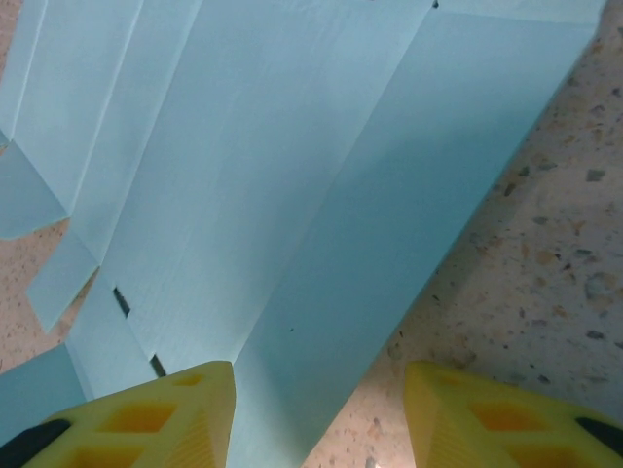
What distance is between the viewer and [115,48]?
0.186m

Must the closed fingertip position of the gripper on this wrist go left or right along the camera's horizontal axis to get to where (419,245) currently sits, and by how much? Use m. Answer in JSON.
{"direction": "right", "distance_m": 0.024}

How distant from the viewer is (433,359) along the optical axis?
9.7 centimetres

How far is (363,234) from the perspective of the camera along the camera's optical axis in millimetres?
102

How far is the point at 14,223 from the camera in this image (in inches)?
9.38

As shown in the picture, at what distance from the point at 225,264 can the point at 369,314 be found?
0.062 meters

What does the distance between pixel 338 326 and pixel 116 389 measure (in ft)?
0.417

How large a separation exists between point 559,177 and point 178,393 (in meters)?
0.092

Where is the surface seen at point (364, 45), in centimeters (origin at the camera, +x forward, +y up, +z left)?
(11.0, 5.6, -1.5)

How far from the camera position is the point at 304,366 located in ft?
0.364

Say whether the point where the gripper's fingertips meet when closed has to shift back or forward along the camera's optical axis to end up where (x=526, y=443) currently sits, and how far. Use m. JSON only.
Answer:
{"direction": "back", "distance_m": 0.035}

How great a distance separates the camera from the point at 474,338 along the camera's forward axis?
0.300 feet

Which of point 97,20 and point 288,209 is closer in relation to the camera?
point 288,209

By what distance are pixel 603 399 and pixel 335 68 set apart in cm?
10.7

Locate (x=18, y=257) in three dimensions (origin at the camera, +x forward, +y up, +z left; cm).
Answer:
(24.4, -1.3, 19.0)

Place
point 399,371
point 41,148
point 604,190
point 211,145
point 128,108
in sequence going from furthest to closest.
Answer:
1. point 41,148
2. point 128,108
3. point 211,145
4. point 399,371
5. point 604,190

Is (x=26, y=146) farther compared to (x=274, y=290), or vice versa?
(x=26, y=146)

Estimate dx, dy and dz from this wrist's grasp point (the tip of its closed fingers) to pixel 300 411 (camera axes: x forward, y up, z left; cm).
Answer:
(1.8, -1.6, 0.5)

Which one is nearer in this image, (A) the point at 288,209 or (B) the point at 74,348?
(A) the point at 288,209

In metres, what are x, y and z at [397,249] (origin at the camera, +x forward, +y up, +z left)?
(0.095, -0.003, -0.021)

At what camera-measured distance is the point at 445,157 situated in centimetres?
9.0

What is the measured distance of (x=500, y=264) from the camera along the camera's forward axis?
89 mm

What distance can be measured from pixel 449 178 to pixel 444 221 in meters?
0.010

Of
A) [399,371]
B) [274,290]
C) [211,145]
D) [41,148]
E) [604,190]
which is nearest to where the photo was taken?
[604,190]

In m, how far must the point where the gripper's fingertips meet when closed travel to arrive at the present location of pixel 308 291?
0.028

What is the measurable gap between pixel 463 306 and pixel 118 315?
153 mm

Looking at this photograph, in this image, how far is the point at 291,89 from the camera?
125 mm
